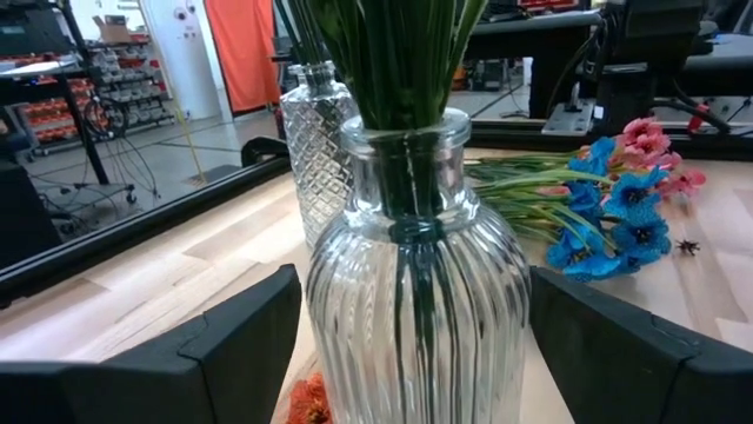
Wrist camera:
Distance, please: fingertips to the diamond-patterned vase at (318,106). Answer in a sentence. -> Measured from the fingertips, the diamond-patterned vase at (318,106) is 16.4 centimetres away.
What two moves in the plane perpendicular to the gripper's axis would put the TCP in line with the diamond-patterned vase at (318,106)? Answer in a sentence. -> The sideways and vertical offset from the gripper's axis to the diamond-patterned vase at (318,106) is 4.9 centimetres to the left and 3.8 centimetres up.
